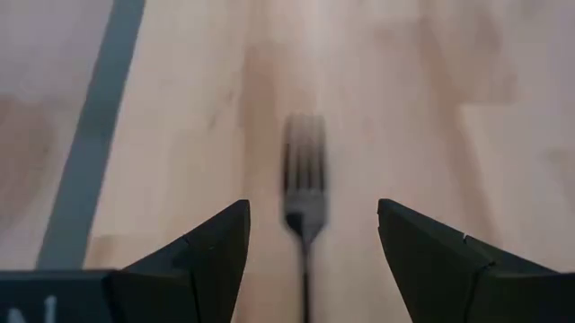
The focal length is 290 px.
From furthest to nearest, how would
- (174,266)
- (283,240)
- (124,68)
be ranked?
(124,68) → (283,240) → (174,266)

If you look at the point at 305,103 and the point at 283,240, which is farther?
the point at 305,103

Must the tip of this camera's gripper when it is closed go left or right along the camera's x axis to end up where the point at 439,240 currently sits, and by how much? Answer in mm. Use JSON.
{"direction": "right", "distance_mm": 27}

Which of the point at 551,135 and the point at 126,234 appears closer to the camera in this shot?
the point at 126,234

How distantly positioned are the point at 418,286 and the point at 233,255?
0.173 feet

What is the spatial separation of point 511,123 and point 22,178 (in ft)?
1.001

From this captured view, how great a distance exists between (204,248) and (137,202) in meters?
0.119

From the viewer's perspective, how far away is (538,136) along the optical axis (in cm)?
18.0

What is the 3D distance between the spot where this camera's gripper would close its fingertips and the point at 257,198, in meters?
0.064

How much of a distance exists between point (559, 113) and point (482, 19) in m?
0.089

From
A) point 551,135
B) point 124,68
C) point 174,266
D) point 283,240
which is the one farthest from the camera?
point 124,68

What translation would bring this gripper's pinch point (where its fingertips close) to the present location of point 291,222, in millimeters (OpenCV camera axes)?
(-9, 13, 52)

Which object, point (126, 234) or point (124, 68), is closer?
point (126, 234)

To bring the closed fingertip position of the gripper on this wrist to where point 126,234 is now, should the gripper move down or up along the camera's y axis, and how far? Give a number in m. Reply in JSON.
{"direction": "down", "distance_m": 0.020}

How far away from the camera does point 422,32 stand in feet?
0.705

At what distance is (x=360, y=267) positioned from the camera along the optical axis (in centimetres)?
15.2

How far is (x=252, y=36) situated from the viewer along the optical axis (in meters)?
0.215

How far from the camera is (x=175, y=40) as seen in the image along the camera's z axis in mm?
215

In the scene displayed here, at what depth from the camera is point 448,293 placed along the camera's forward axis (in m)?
0.067

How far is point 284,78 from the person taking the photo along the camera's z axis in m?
0.199

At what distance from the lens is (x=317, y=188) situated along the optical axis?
169 mm

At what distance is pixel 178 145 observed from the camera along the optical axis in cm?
18.0

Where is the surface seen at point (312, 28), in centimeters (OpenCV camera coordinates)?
(1.7, -10.2, 21.7)

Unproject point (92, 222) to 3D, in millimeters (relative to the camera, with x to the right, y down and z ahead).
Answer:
(-112, 33, 163)

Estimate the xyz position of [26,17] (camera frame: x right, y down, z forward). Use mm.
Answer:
(-206, -115, 226)

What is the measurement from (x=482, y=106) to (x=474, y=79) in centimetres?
2.2

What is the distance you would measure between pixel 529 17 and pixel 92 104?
324 mm
